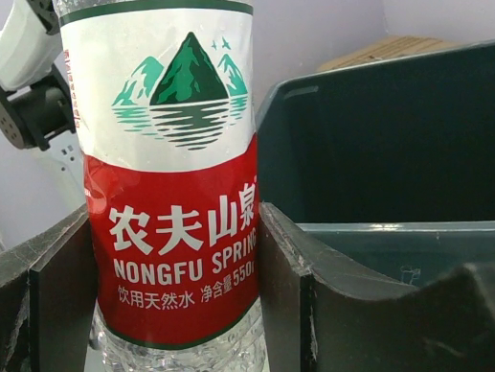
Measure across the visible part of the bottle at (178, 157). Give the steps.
Actual size ≈ 4.7 cm
Edges: (85, 160), (256, 156)
Apparent size = √((256 − 85)² + (160 − 156)²) = 171 px
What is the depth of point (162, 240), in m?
0.108
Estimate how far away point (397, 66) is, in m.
0.417
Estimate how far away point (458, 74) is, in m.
0.402
